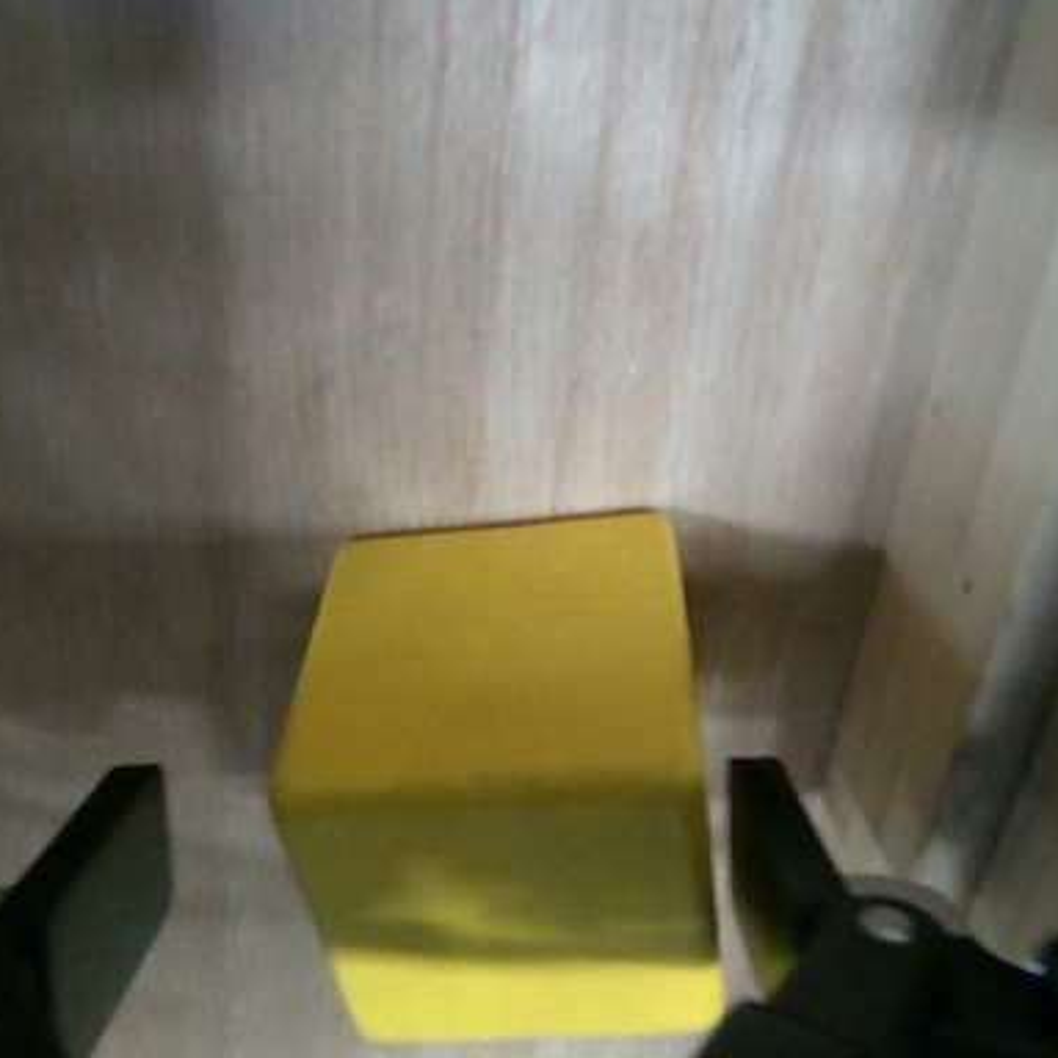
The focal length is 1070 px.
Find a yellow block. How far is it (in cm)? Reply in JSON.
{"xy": [495, 766], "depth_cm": 12.6}
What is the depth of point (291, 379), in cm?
15.7
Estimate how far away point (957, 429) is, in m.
0.144
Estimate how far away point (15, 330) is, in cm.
15.6
